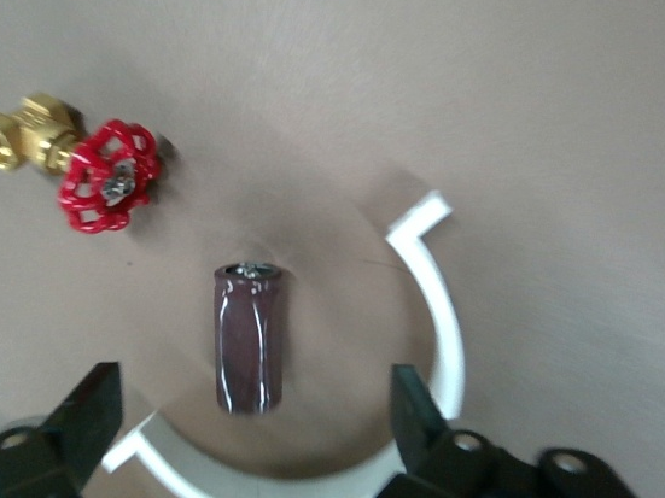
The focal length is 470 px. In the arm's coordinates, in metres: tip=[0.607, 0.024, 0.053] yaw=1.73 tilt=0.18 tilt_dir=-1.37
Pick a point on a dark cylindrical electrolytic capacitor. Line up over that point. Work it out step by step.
Dark cylindrical electrolytic capacitor: at (248, 337)
Where the gripper would land: (279, 344)
Error right in the image ~ -0.011 m
Error up in the image ~ 0.006 m
Image right, in the arm's axes = (cos(yaw), sin(yaw)) = (cos(1.73), sin(1.73)) = (-0.159, 0.987)
Image up, in the arm's axes = (-sin(yaw), cos(yaw)) = (-0.987, -0.159)
Move = error right * image right + error up * image up = -0.011 * (-0.159, 0.987) + 0.006 * (-0.987, -0.159) = (-0.004, -0.012) m
New position = tip + move = (0.607, 0.024) + (-0.004, -0.012) = (0.603, 0.012) m
Distance to move = sqrt((-0.004)**2 + (-0.012)**2) = 0.013 m
Lined up to begin with (within 0.02 m)? 0.013 < 0.02, so yes
